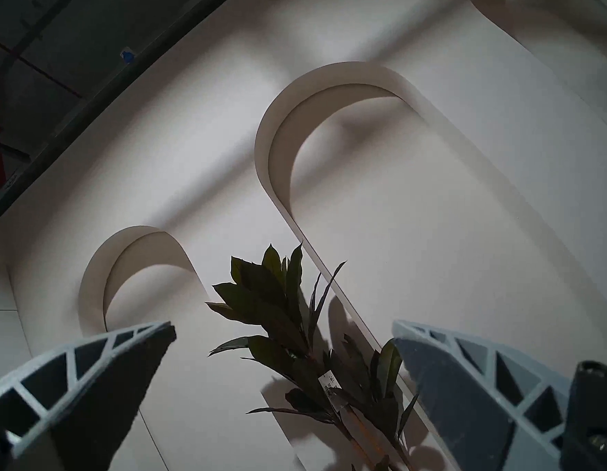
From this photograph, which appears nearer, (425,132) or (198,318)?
(425,132)

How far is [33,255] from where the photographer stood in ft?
6.157

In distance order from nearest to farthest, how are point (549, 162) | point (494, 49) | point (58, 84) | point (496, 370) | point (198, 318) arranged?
1. point (496, 370)
2. point (549, 162)
3. point (494, 49)
4. point (198, 318)
5. point (58, 84)

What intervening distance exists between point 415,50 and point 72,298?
85.69 inches

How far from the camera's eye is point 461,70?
1.361 m

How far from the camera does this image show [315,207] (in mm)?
1639

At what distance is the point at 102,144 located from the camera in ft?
6.175

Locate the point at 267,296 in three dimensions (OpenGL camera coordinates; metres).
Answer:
(-0.117, -0.203, -1.108)

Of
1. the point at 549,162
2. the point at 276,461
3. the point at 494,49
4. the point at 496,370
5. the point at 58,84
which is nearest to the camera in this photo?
the point at 496,370

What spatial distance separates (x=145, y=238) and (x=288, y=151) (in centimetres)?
96.9

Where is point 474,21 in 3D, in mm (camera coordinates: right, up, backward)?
(783, 965, -1380)

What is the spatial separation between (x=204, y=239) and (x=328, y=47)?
43.40 inches

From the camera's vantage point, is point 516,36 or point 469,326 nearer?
point 469,326

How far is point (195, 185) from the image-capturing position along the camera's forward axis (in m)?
1.629

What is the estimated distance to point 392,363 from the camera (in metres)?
1.176

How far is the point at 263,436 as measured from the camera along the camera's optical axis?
4.875ft

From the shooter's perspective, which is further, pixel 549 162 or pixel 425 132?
pixel 425 132

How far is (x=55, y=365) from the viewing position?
0.075 metres

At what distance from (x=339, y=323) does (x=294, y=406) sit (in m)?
0.354

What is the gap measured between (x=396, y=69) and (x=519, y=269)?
3.305ft

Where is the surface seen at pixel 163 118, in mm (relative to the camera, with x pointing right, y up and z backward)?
(-778, 650, -1777)

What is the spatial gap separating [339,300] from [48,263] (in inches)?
69.10

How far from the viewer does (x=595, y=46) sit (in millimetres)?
1379
